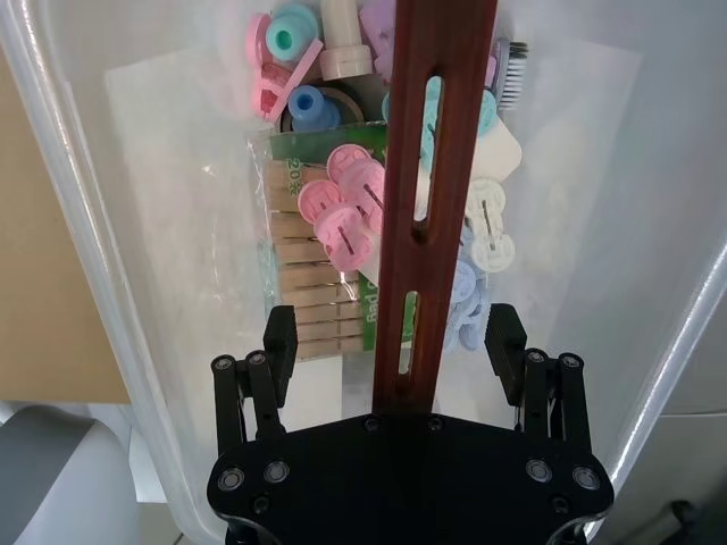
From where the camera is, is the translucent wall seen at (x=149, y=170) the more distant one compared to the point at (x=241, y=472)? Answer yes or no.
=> Yes
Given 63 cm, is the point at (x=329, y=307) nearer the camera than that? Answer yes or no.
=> Yes
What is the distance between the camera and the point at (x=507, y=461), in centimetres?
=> 11.1 cm, roughly.
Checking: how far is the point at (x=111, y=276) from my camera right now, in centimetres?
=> I'd estimate 13.9 cm.
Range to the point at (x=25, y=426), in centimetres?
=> Roughly 46.3 cm.
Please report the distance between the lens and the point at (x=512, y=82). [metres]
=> About 0.237 m from the camera.
